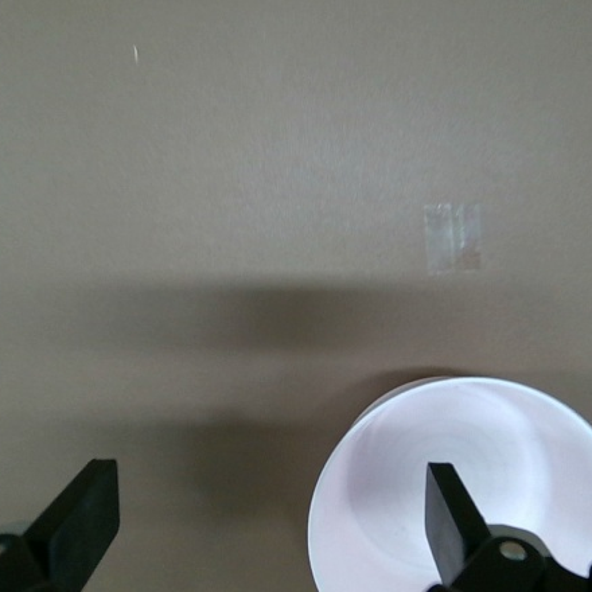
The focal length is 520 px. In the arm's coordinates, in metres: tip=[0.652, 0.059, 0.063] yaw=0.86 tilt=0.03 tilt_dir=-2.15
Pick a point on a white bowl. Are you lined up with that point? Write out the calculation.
White bowl: at (534, 464)
Going straight down, the gripper lands at: (288, 400)
Gap right in the image ≈ 0.108 m
Gap up in the image ≈ -0.029 m
Image right, in the arm's axes = (cos(yaw), sin(yaw)) = (cos(0.86), sin(0.86)) = (0.652, 0.758)
Image up, in the arm's axes = (-sin(yaw), cos(yaw)) = (-0.758, 0.652)
Move = gap right × image right + gap up × image up = 0.108 × (0.652, 0.758) + (-0.029) × (-0.758, 0.652) = (0.092, 0.063) m
New position = tip + move = (0.652, 0.059) + (0.092, 0.063) = (0.744, 0.122) m
Length of the move = √(0.092² + 0.063²) = 0.112 m
Lined up (within 0.02 m)? 0.112 ≥ 0.02, so no
